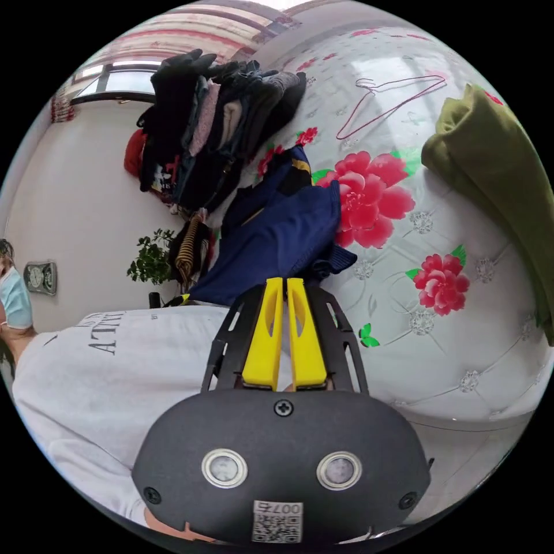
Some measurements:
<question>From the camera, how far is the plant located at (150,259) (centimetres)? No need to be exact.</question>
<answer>around 85 cm</answer>
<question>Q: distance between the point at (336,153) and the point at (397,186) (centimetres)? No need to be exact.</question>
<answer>around 16 cm</answer>
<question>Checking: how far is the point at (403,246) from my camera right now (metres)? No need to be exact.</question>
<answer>around 0.18 m</answer>
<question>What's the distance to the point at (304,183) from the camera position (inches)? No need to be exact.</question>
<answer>around 12 in</answer>
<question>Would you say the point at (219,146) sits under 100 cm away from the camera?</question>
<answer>yes</answer>
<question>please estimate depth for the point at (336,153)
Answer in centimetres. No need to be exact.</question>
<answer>around 26 cm</answer>
